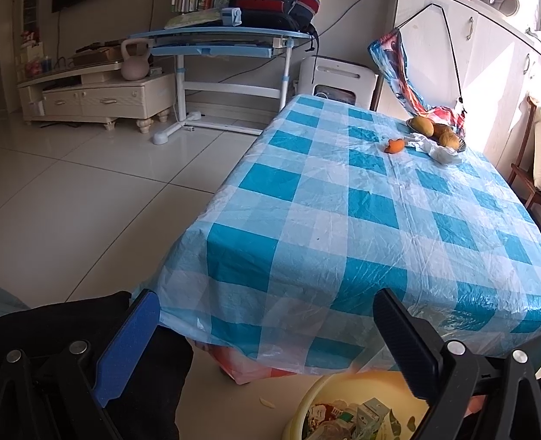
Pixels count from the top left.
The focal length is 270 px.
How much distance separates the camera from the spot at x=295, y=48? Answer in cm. 111.5 cm.
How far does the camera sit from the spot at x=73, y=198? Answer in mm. 895 mm.
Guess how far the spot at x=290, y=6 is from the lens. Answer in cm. 77.9 cm.
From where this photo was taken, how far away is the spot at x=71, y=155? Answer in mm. 1158 mm.
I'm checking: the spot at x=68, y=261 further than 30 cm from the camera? Yes.
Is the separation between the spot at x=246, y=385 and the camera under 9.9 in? No.
